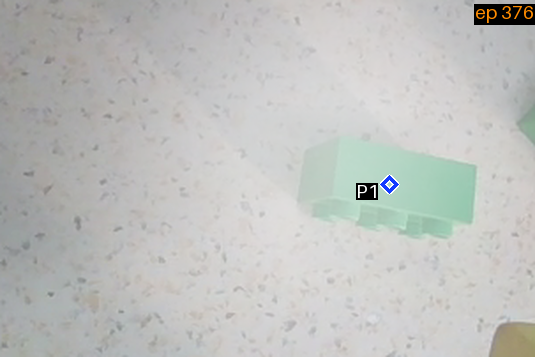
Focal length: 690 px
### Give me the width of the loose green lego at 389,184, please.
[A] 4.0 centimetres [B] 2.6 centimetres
[B] 2.6 centimetres

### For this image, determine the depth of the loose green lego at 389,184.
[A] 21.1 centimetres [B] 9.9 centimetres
[A] 21.1 centimetres

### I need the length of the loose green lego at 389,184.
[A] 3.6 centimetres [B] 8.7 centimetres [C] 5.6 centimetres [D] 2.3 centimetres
[C] 5.6 centimetres

